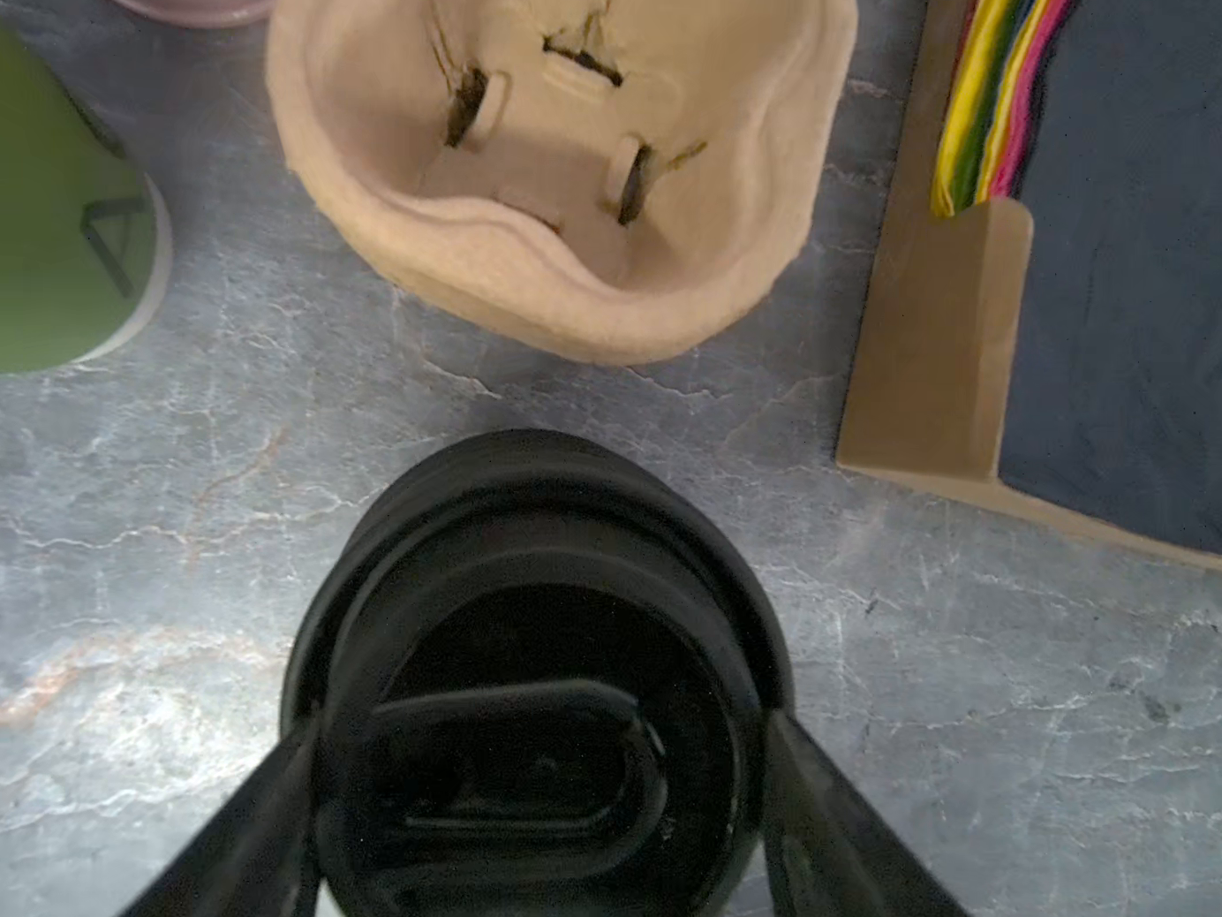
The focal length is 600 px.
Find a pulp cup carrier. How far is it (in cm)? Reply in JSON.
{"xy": [565, 269], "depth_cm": 11.1}
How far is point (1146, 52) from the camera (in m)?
0.143
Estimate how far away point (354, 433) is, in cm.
17.2
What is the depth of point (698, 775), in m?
0.092
